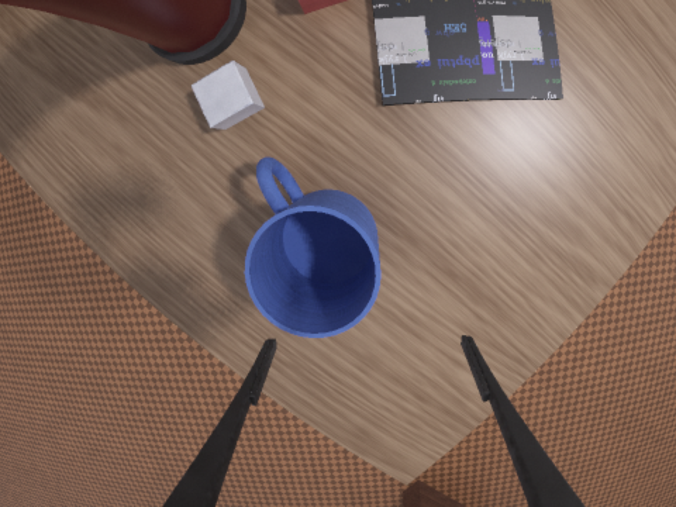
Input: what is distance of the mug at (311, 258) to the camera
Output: 346mm
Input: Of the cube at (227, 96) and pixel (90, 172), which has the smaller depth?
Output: The cube at (227, 96)
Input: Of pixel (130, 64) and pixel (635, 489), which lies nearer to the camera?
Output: Pixel (130, 64)
